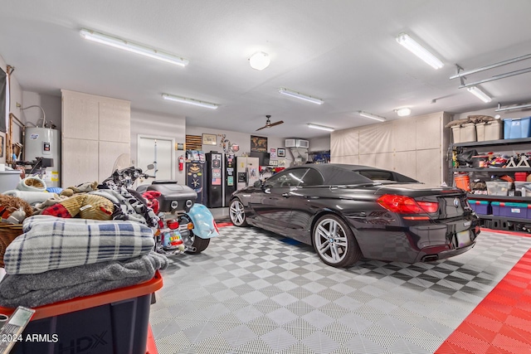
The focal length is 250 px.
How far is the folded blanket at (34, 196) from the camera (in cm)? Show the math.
Endpoints: (3, 193), (57, 196)
Physical span ≈ 28.5 cm
Span in the image = √((57 − 3)² + (196 − 193)²) = 54 px
Distance = focal length × physical span / span in the image = 250 × 28.5 / 54 = 131.9 cm
